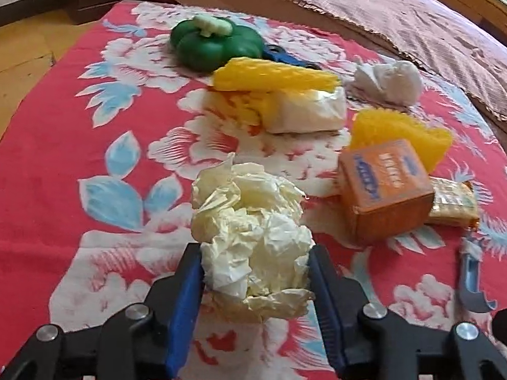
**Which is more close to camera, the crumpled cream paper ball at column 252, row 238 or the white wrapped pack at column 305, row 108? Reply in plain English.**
Between the crumpled cream paper ball at column 252, row 238 and the white wrapped pack at column 305, row 108, the lens is nearest to the crumpled cream paper ball.

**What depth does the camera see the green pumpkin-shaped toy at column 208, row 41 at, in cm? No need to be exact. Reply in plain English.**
The range from the camera to the green pumpkin-shaped toy at column 208, row 41 is 27 cm.

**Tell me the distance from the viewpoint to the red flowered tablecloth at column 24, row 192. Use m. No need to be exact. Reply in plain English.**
The red flowered tablecloth at column 24, row 192 lies at roughly 0.15 m from the camera.

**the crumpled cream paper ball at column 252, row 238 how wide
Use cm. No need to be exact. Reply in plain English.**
Measured across, the crumpled cream paper ball at column 252, row 238 comes to 4 cm.

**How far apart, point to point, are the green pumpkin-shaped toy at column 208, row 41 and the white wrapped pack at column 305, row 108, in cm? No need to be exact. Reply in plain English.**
The estimated distance from the white wrapped pack at column 305, row 108 to the green pumpkin-shaped toy at column 208, row 41 is 11 cm.

